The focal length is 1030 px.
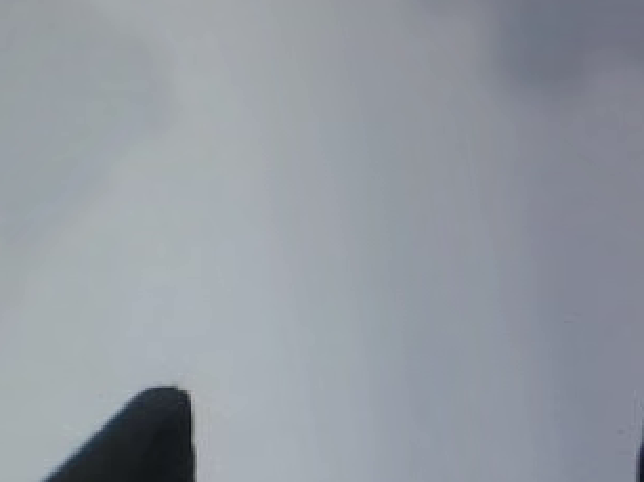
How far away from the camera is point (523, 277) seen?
0.281 meters

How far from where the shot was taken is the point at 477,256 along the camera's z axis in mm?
281

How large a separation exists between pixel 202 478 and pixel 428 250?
0.287ft

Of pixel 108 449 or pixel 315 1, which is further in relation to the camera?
pixel 315 1

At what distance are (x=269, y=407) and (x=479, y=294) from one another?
0.213ft

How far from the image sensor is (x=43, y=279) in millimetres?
285

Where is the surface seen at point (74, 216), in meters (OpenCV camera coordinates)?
(-0.066, -0.007, 0.283)

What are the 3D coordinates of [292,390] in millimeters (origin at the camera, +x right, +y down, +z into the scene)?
(-8, 41, 285)

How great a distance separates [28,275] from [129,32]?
71 mm

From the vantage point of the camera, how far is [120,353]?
28.6 cm

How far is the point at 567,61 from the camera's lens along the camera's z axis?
27.6cm

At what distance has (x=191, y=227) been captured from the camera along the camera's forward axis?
0.282m

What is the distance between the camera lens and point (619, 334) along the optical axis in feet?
0.923

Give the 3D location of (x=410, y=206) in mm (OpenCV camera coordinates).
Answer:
(24, -9, 280)

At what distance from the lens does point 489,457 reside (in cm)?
28.5

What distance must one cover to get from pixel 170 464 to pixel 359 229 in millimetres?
174

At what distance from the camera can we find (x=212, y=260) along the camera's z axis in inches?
11.14

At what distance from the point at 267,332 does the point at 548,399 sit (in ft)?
0.260

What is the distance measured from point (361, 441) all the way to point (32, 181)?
0.371 ft

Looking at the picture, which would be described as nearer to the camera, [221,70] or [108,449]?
[108,449]

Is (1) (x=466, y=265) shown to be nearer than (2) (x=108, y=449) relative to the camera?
No
